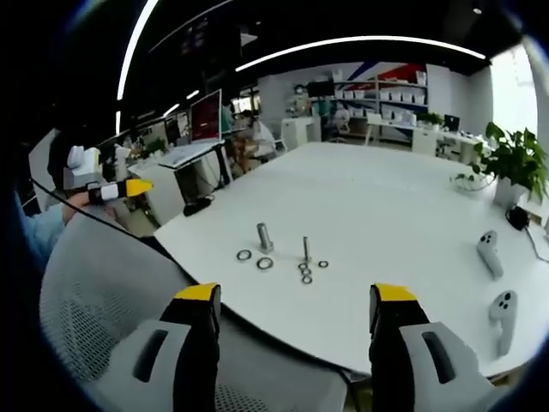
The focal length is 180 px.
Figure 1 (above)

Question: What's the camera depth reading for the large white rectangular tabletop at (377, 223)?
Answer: approximately 41.4 cm

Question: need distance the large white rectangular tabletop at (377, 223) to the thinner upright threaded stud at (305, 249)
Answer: approximately 21.0 cm

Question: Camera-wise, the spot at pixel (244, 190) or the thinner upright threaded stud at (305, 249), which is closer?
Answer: the thinner upright threaded stud at (305, 249)

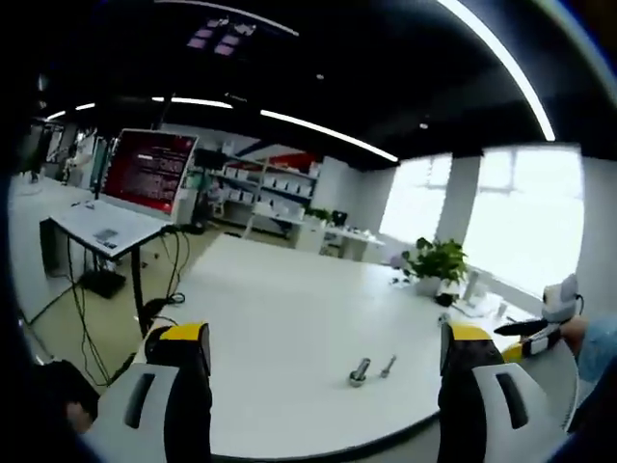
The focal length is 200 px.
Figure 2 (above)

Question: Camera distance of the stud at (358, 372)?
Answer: approximately 33.5 cm

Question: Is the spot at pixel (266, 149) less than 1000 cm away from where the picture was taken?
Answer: yep

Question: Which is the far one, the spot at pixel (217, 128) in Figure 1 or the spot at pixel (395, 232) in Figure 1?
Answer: the spot at pixel (217, 128) in Figure 1

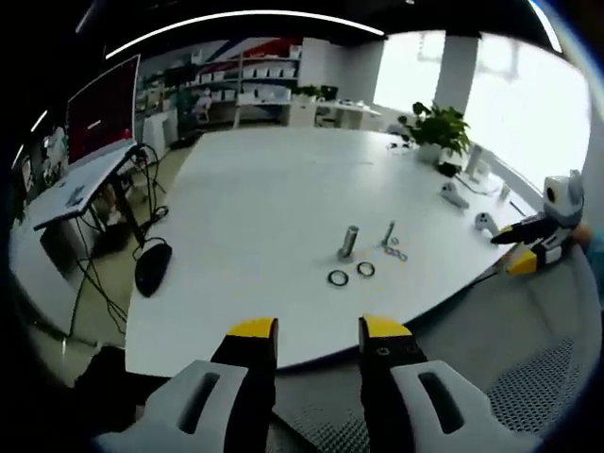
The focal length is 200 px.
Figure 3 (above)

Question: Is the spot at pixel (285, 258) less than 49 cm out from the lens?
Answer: yep

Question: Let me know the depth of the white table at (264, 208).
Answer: approximately 46.3 cm

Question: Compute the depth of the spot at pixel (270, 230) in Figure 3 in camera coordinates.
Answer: approximately 40.7 cm

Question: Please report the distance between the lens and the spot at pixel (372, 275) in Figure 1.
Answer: approximately 29.1 cm

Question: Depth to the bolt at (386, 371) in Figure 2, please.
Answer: approximately 37.3 cm

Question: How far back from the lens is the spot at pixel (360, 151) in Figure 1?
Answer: approximately 99.5 cm

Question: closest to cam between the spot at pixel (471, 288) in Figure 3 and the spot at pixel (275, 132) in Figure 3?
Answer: the spot at pixel (471, 288) in Figure 3

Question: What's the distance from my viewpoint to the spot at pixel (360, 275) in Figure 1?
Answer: approximately 29.6 cm

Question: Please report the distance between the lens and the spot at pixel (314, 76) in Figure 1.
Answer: approximately 489.3 cm

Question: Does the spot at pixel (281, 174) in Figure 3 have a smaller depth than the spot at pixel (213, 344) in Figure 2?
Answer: nope

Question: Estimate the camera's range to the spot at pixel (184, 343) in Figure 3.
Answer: approximately 20.7 cm

